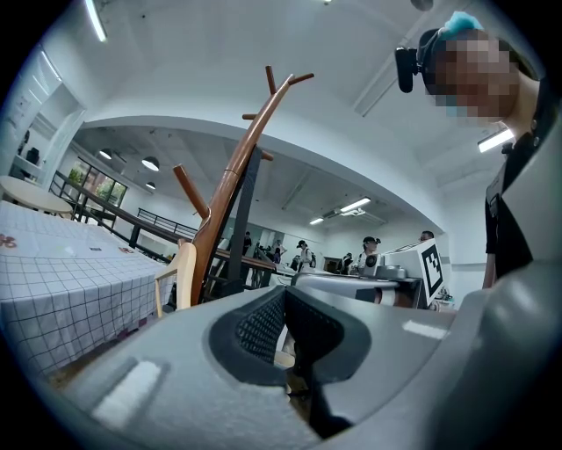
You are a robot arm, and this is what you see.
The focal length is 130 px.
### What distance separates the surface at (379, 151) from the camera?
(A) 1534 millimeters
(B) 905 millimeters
(A)

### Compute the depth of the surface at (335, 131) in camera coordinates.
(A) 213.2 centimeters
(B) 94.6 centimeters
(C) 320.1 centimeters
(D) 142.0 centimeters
(D)

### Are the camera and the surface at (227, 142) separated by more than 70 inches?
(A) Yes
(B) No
(A)

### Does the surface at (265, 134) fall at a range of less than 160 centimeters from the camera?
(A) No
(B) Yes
(B)

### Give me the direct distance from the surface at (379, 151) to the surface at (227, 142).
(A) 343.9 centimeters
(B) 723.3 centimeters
(A)

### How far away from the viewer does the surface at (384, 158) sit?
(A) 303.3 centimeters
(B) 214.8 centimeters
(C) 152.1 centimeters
(C)

